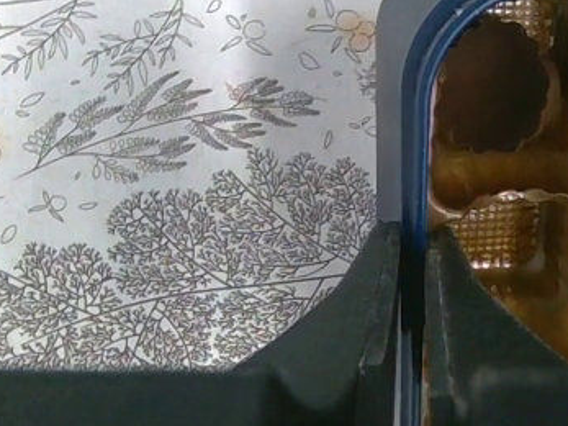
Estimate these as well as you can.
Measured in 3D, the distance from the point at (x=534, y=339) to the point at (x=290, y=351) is 29 mm.
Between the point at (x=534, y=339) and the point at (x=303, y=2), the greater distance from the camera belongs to the point at (x=303, y=2).
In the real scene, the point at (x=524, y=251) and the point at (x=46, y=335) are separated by 183 mm, point to point.
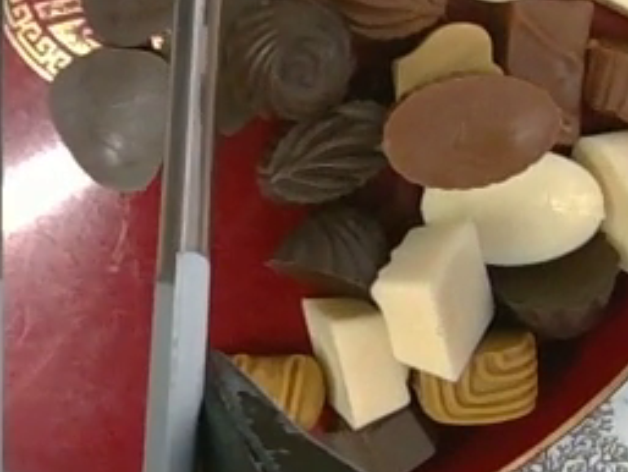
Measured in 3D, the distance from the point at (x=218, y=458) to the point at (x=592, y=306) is 162 mm.
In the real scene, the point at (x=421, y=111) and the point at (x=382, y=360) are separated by 59 mm, point to point.
